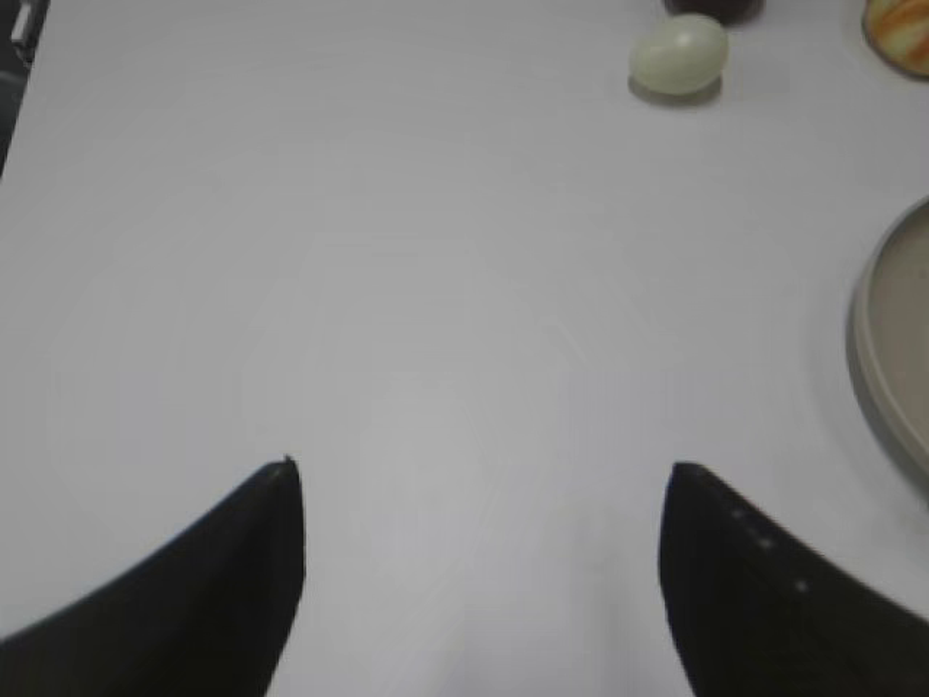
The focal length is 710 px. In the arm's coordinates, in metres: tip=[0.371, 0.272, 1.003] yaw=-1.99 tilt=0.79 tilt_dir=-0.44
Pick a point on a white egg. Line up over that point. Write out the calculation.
White egg: at (675, 61)
Where the gripper would land: (460, 607)
Offset right in the image ~ 0.121 m
Offset up in the image ~ 0.299 m
Image right, in the arm's axes = (cos(yaw), sin(yaw)) = (cos(-1.99), sin(-1.99)) = (-0.407, -0.913)
Image up, in the arm's axes = (-sin(yaw), cos(yaw)) = (0.913, -0.407)
Move = offset right * image right + offset up * image up = 0.121 * (-0.407, -0.913) + 0.299 * (0.913, -0.407) = (0.224, -0.232) m
Target = tip + move = (0.371, 0.272) + (0.224, -0.232) = (0.595, 0.040) m
Length of the move = sqrt(0.224**2 + (-0.232)**2) = 0.322 m
Lined up before the move (within 0.02 m)? 0.322 >= 0.02, so no
